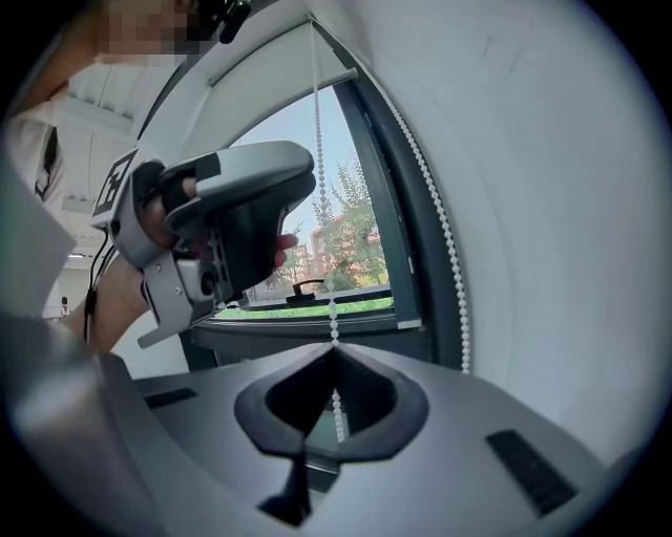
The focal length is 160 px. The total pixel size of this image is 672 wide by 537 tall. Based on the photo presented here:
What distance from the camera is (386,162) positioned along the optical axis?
22.3cm

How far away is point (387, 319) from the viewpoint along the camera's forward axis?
0.691 ft

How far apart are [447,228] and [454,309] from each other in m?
0.092

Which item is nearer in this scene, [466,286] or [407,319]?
[466,286]

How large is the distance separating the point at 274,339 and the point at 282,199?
27.9cm

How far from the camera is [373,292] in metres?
0.460

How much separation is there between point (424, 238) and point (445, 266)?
4.0 cm

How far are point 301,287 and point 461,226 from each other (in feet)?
1.619

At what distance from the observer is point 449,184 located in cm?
13.3

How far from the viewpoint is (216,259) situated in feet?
0.395

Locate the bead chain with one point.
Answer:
[332, 314]

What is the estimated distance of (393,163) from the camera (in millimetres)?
201

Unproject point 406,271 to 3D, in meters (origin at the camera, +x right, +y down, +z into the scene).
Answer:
(0.095, 0.009, 0.203)

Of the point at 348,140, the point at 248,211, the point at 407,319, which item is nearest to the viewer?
the point at 248,211

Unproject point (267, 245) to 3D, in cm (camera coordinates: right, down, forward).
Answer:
(-6.0, -1.6, 13.0)

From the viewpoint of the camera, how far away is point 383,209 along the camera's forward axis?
21.7cm

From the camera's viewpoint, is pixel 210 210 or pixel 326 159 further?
pixel 326 159

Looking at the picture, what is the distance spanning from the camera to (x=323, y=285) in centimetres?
51.6
